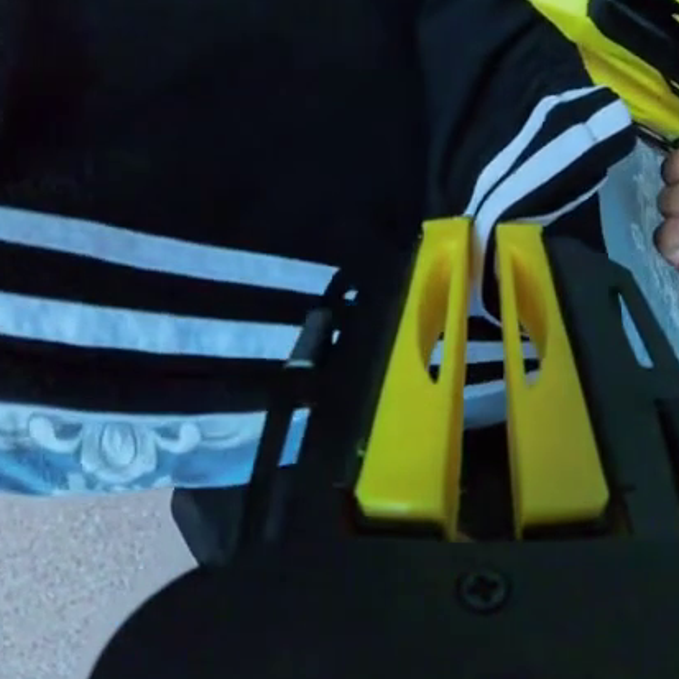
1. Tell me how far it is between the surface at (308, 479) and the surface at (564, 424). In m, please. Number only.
0.042
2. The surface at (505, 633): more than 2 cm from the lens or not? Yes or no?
yes
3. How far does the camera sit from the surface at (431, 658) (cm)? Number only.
4.8
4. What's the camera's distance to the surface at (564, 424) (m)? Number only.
0.070
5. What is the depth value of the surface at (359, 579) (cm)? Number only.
5.7
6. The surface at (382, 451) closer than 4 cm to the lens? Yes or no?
no
